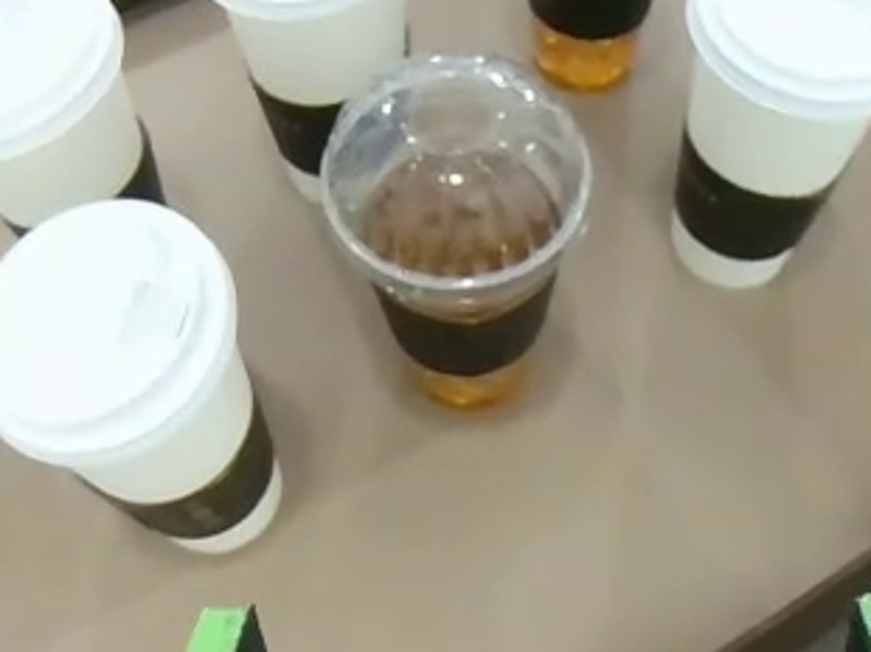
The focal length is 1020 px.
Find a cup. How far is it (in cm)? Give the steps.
Position in the image: (453, 172)
Endpoints: (369, 280), (588, 153)
Size in pixels = sqrt((588 - 369)^2 + (280 - 153)^2) = 253 px
Actual size: about 8.3 cm
Distance from the camera = focal length * actual size / size in pixels = 1020 * 8.3 / 253 = 33.5 cm
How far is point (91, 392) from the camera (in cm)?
27.1
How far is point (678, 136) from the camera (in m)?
0.537
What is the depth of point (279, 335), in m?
0.468
